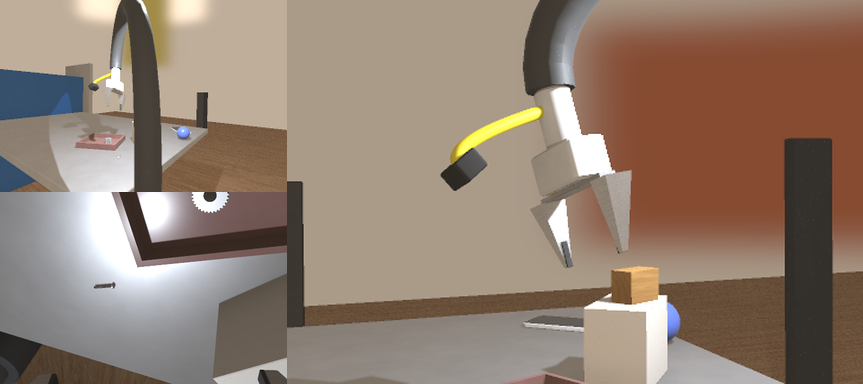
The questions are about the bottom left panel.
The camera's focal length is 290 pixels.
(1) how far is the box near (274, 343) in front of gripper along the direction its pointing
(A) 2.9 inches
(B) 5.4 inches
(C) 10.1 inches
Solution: (A)
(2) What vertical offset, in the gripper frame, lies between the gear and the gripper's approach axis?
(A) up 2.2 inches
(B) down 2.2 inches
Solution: (A)
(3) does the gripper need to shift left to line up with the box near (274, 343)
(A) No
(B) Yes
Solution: (A)
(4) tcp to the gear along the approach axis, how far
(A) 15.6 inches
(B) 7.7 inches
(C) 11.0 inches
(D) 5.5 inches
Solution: (D)
